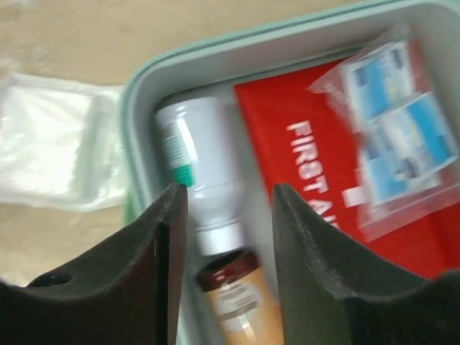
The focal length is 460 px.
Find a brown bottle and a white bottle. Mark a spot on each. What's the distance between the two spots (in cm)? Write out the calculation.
Brown bottle: pixel (230, 279), depth ≈ 28.3 cm
White bottle: pixel (193, 121), depth ≈ 29.1 cm
Gap in the image plane ≈ 10.0 cm
Depth gap = 29.1 - 28.3 = 0.8 cm
Total distance = √(gap in the image plane² + depth gap²) = √(10.0² + 0.8²) = 10.0 cm
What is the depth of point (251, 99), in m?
0.323
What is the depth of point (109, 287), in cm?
6.7
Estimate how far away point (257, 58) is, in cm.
30.0
